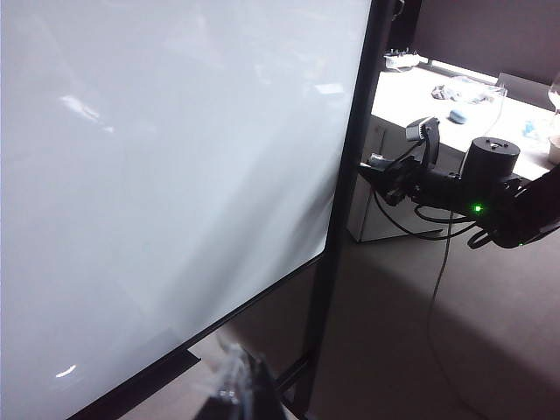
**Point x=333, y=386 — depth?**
About 1.3 meters from the camera.

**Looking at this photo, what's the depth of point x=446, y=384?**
Looks like 1.3 meters.

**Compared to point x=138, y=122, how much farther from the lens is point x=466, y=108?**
My estimate is 0.9 meters.

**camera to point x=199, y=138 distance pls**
Approximately 0.4 meters.

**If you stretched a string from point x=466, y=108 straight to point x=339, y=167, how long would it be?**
Approximately 0.8 meters.

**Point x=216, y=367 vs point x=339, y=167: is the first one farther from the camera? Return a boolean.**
true

